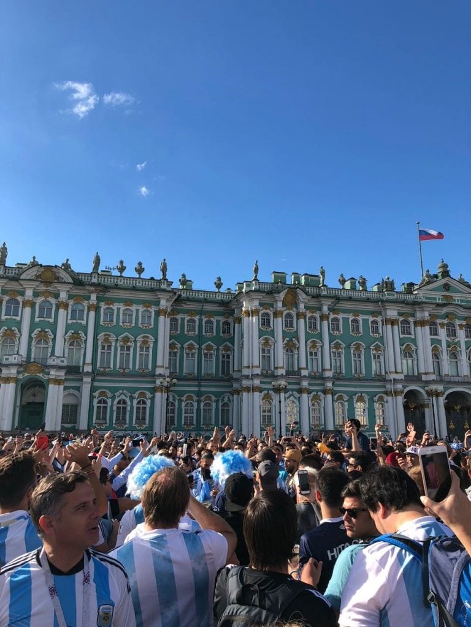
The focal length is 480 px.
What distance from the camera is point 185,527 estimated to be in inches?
159

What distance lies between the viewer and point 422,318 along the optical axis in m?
47.9

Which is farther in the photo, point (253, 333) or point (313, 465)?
point (253, 333)

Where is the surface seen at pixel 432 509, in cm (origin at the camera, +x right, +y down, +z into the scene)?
(94, 94, 232)

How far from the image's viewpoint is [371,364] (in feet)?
152

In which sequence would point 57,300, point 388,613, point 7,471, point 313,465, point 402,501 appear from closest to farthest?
1. point 388,613
2. point 402,501
3. point 7,471
4. point 313,465
5. point 57,300

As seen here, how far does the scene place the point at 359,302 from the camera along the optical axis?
47.3 metres

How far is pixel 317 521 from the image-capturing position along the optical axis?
5.75 meters

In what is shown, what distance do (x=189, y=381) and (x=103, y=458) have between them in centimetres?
3514

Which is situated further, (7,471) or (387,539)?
(7,471)

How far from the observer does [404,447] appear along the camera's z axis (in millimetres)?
11406

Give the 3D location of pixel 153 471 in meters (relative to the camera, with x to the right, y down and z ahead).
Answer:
(-0.96, 1.86, 5.69)

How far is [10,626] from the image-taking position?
105 inches

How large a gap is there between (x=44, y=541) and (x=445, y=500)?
2352 mm

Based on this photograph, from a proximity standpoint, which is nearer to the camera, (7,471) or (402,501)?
(402,501)

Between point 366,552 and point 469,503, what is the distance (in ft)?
2.73

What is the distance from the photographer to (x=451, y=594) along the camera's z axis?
2443mm

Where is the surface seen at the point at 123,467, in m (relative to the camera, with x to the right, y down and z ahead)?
(-2.17, 2.99, 9.35)

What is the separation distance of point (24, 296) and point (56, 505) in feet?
131

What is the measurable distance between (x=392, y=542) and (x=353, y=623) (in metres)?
0.49

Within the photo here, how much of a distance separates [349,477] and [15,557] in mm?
3088

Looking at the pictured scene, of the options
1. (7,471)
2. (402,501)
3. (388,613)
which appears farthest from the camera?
(7,471)

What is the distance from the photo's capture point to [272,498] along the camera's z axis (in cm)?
335
